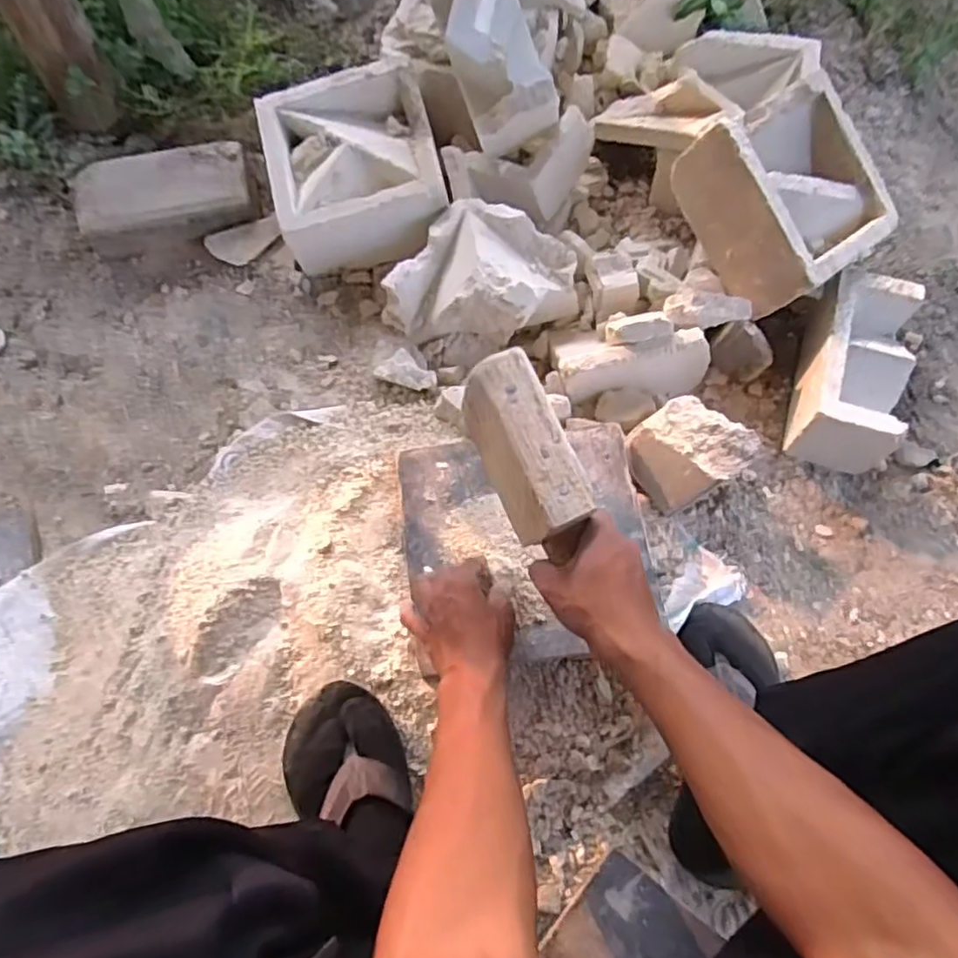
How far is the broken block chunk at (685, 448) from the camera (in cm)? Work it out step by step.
Edges: (642, 492), (749, 429)
Actual size ≈ 13.7 cm
Apparent size = √((749 - 642)² + (492 - 429)²) = 124 px
Focal length ≈ 670 px
Depth = focal length · actual size / apparent size = 670 · 13.7 / 124 = 74.0 cm
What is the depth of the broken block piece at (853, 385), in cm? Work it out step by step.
Edges: (876, 274), (835, 473)
Actual size ≈ 23.8 cm
Apparent size = √((876 - 835)² + (473 - 274)²) = 203 px
Depth = focal length · actual size / apparent size = 670 · 23.8 / 203 = 78.6 cm
